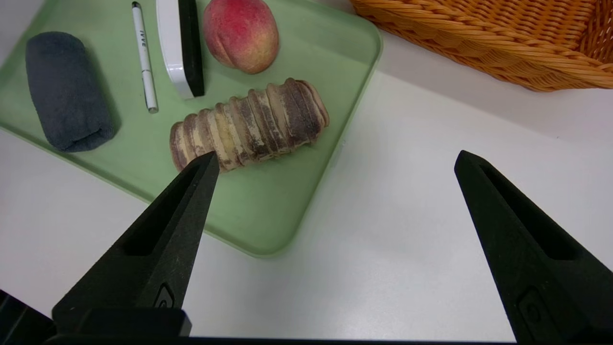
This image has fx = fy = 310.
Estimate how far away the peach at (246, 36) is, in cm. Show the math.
Real span ≈ 6.9 cm
Endpoints: (204, 36), (278, 36)
Span in pixels = 278 − 204 = 74 px
Distance = focal length × real span ÷ span in pixels = 310 × 6.9 ÷ 74 = 28.9 cm
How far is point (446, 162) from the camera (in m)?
0.306
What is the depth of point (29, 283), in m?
0.309
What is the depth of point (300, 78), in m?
0.329
